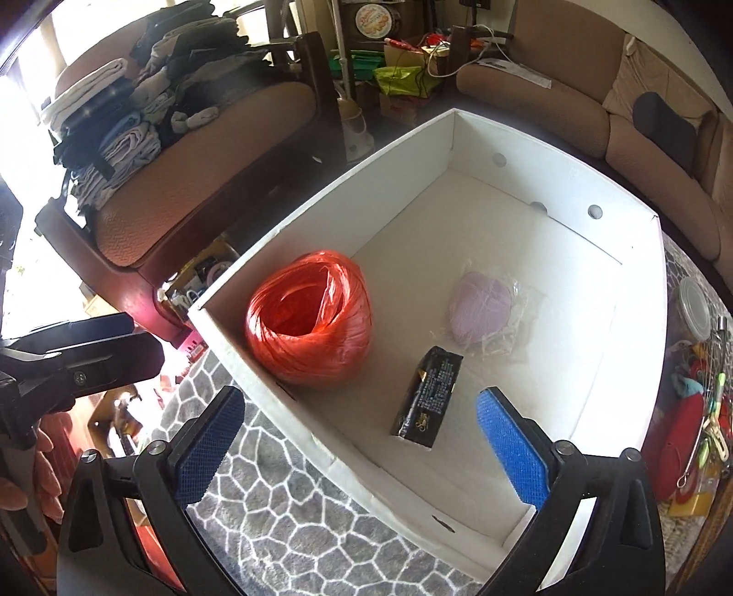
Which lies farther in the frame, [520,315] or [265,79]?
[265,79]

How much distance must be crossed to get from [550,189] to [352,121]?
93.4 cm

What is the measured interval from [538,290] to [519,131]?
0.20m

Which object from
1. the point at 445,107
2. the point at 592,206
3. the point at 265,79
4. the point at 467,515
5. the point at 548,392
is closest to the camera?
the point at 467,515

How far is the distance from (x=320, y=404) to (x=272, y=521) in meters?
0.12

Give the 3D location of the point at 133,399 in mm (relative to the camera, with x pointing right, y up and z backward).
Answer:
(-597, -251, -534)

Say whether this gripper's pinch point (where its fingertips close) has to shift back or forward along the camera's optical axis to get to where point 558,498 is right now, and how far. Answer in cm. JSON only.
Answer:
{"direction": "back", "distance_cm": 8.5}

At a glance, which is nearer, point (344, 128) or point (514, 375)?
point (514, 375)

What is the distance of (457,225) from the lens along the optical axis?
0.32 meters

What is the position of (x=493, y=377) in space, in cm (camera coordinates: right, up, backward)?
(12.3, -6.7, -23.3)

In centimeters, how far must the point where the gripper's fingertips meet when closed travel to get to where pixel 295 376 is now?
7.2

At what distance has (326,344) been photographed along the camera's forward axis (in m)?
0.18

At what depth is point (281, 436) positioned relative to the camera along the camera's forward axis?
22.9cm

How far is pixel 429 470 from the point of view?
0.20 m

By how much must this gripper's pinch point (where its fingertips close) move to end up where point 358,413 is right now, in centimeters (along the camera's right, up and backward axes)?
(-0.2, -5.8, -10.3)

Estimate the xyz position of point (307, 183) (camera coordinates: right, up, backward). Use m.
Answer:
(-0.175, 0.400, -0.862)

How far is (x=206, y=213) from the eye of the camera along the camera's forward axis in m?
0.62

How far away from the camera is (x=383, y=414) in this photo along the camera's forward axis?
0.753 ft

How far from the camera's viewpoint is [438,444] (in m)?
0.21

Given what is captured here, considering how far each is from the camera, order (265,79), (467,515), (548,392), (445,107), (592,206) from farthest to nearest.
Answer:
(445,107)
(265,79)
(592,206)
(548,392)
(467,515)

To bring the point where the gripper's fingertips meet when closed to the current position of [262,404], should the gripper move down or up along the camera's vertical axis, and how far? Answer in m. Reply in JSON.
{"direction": "down", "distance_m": 0.020}

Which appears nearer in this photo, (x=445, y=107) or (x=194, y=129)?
(x=194, y=129)

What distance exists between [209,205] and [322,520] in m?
0.70

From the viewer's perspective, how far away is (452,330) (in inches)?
10.17

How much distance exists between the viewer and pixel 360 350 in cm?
19.6

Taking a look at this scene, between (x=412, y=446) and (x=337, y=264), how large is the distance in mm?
161
